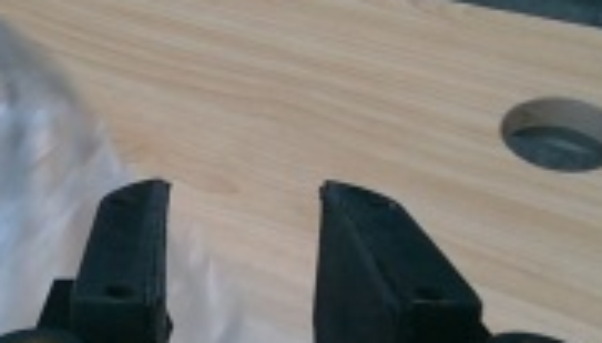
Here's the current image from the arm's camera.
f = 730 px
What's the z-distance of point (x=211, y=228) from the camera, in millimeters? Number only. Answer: 309
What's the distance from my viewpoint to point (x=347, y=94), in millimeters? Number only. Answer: 370
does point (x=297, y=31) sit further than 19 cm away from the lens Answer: Yes.
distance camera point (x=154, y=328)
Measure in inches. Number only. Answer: 2.8
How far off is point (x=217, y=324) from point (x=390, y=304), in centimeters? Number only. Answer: 20.6
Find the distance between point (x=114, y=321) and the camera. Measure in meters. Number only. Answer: 0.070
